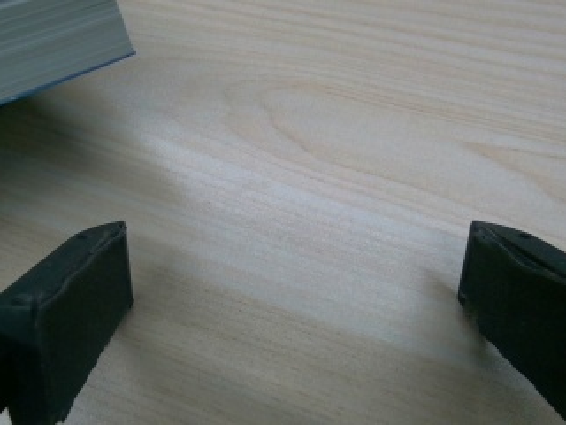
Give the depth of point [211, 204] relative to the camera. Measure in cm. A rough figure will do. 11 cm.
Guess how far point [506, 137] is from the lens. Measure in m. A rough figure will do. 0.13 m.
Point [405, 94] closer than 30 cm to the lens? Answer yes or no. Yes.
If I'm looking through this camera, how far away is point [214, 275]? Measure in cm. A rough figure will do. 10 cm.
